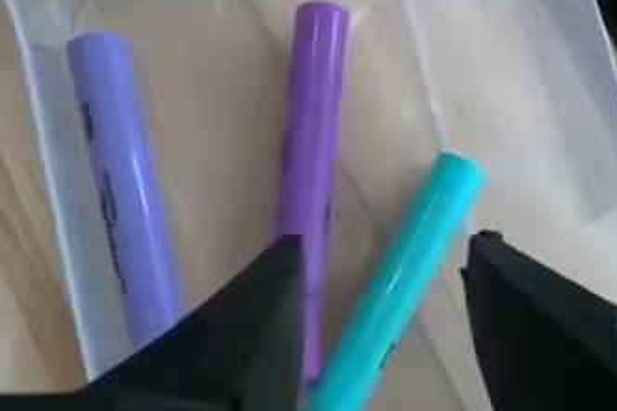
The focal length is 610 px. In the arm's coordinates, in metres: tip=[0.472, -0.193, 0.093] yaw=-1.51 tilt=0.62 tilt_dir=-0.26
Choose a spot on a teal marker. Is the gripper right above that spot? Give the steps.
Teal marker: at (387, 294)
Where the gripper would land: (305, 287)
Offset right in the picture ≈ 0.024 m
Offset up in the picture ≈ -0.003 m
Picture right, in the arm's axes = (cos(yaw), sin(yaw)) = (cos(-1.51), sin(-1.51)) = (0.061, -0.998)
Picture up, in the arm's axes = (-sin(yaw), cos(yaw)) = (0.998, 0.061)
Move = offset right · picture right + offset up · picture up = 0.024 · (0.061, -0.998) + (-0.003) · (0.998, 0.061) = (-0.002, -0.024) m
Goal = tip + move = (0.472, -0.193) + (-0.002, -0.024) = (0.470, -0.217) m
Length of the move = √((-0.002)² + (-0.024)²) = 0.024 m
Lined up (within 0.02 m)? 0.024 ≥ 0.02, so no
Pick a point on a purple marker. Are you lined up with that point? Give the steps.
Purple marker: at (311, 151)
Where the gripper would land: (305, 287)
Offset right in the picture ≈ -0.002 m
Offset up in the picture ≈ 0.041 m
Picture right, in the arm's axes = (cos(yaw), sin(yaw)) = (cos(-1.51), sin(-1.51)) = (0.061, -0.998)
Picture up, in the arm's axes = (-sin(yaw), cos(yaw)) = (0.998, 0.061)
Move = offset right · picture right + offset up · picture up = -0.002 · (0.061, -0.998) + 0.041 · (0.998, 0.061) = (0.041, 0.004) m
Goal = tip + move = (0.472, -0.193) + (0.041, 0.004) = (0.513, -0.189) m
Length of the move = √(0.041² + 0.004²) = 0.041 m
Lined up (within 0.02 m)? 0.041 ≥ 0.02, so no
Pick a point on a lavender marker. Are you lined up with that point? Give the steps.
Lavender marker: at (119, 196)
Where the gripper would land: (305, 287)
Offset right in the picture ≈ -0.060 m
Offset up in the picture ≈ 0.026 m
Picture right, in the arm's axes = (cos(yaw), sin(yaw)) = (cos(-1.51), sin(-1.51)) = (0.061, -0.998)
Picture up, in the arm's axes = (-sin(yaw), cos(yaw)) = (0.998, 0.061)
Move = offset right · picture right + offset up · picture up = -0.060 · (0.061, -0.998) + 0.026 · (0.998, 0.061) = (0.022, 0.061) m
Goal = tip + move = (0.472, -0.193) + (0.022, 0.061) = (0.494, -0.132) m
Length of the move = √(0.022² + 0.061²) = 0.065 m
Lined up (within 0.02 m)? 0.065 ≥ 0.02, so no
